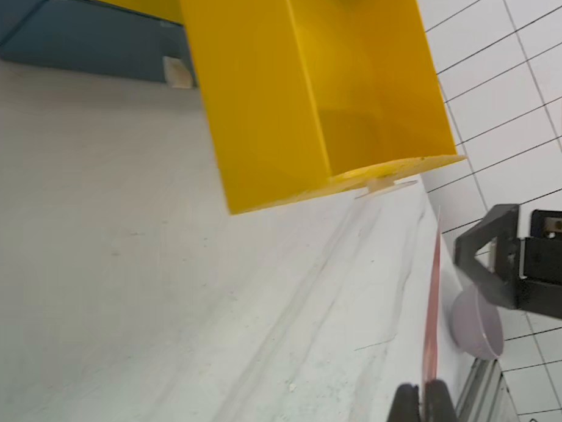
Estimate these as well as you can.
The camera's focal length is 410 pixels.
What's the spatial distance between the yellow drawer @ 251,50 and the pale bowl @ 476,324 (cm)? roughly 56.2 cm
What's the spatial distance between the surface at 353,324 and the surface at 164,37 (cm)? roughly 32.8 cm
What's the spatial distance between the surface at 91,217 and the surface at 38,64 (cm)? roughly 9.8 cm
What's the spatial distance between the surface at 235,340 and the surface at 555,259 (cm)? roughly 25.1 cm
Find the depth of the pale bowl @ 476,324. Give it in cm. 59.1 cm from the camera.
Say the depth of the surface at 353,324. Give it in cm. It's 47.7 cm away.
